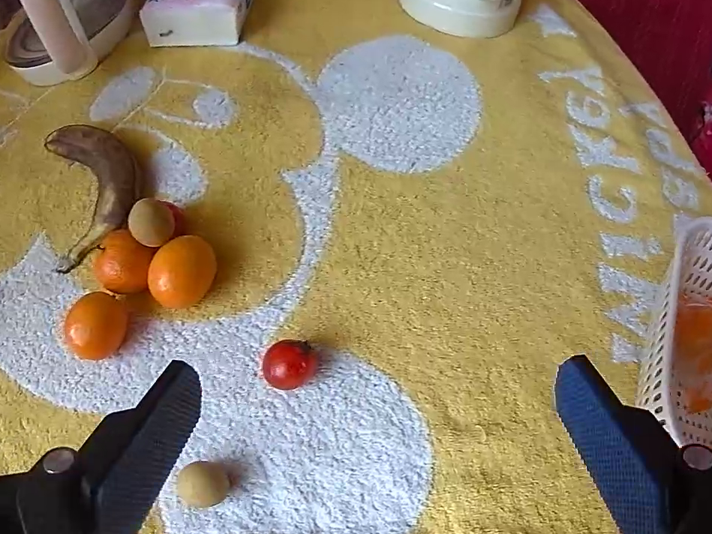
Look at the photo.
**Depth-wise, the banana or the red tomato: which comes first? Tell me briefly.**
The red tomato is in front.

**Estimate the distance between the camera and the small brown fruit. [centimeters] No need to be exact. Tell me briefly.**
Depth: 20 cm.

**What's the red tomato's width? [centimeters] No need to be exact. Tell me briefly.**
About 3 cm across.

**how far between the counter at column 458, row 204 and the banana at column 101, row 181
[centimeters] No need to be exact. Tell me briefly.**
Roughly 25 cm.

